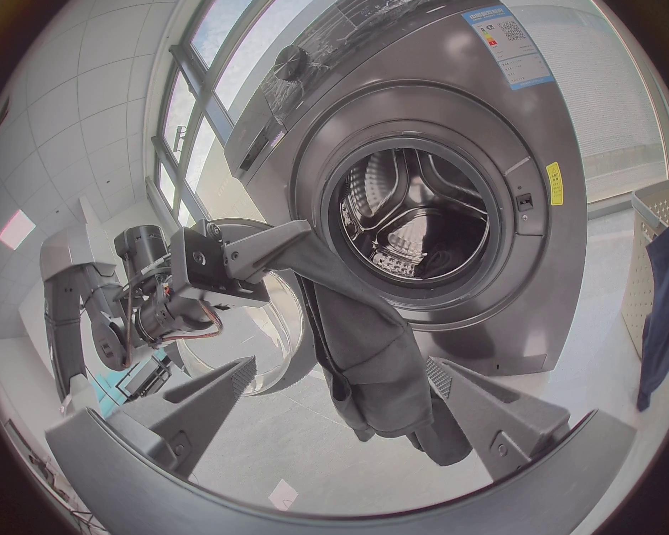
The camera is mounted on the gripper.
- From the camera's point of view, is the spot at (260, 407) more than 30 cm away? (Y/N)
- Y
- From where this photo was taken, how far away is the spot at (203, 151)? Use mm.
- about 1544 mm
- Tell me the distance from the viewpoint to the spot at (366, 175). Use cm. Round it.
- about 55 cm
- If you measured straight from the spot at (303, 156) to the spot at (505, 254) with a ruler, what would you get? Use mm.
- about 362 mm
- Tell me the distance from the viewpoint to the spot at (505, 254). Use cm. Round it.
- about 21 cm
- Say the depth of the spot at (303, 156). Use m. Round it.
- about 0.29 m
